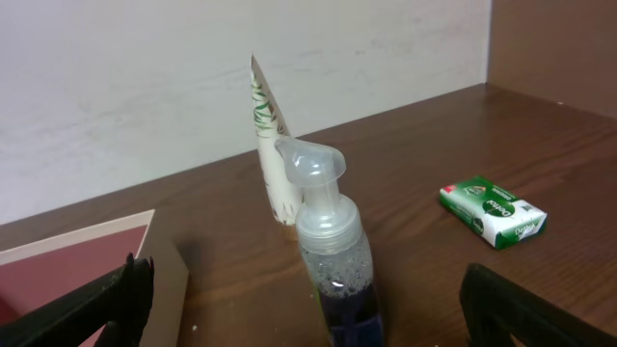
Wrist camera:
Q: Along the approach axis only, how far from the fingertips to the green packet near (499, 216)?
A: 18.4 cm
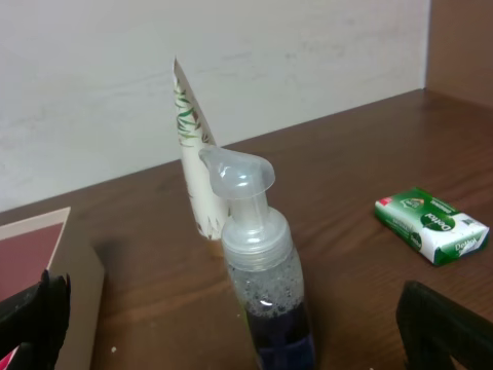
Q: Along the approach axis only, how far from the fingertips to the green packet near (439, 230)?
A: 18.2 cm
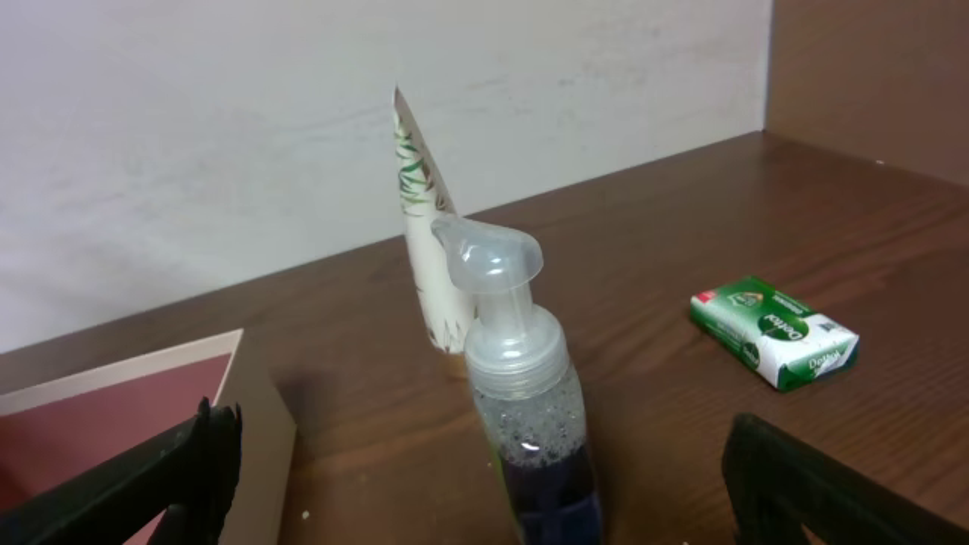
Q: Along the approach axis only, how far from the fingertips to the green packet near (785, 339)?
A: 18.4 cm
